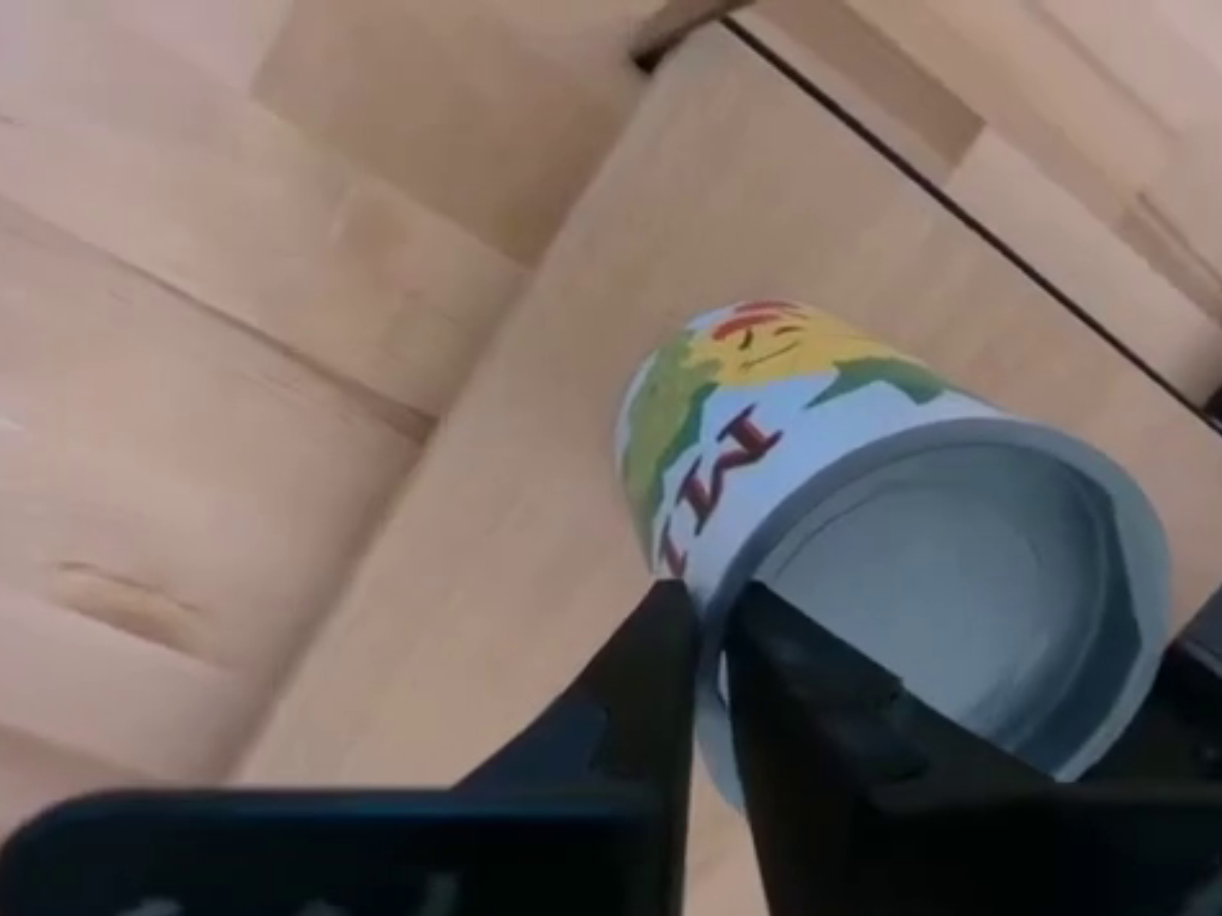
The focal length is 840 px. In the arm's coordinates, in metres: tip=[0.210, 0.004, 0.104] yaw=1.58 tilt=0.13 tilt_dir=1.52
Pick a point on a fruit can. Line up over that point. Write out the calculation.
Fruit can: at (901, 580)
Going straight down, the gripper lands at: (623, 379)
Error right in the picture ≈ 0.027 m
Error up in the picture ≈ 0.000 m
Picture right, in the arm's axes = (cos(yaw), sin(yaw)) = (cos(1.58), sin(1.58)) = (-0.009, 1.000)
Picture up, in the arm's axes = (-sin(yaw), cos(yaw)) = (-1.000, -0.009)
Move = error right × picture right + error up × picture up = 0.027 × (-0.009, 1.000) + 0.000 × (-1.000, -0.009) = (0.000, 0.027) m
New position = tip + move = (0.210, 0.004) + (0.000, 0.027) = (0.210, 0.031) m
Distance to move = √(0.000² + 0.027²) = 0.027 m
Lined up before moving (within 0.02 m)? 0.027 ≥ 0.02, so no
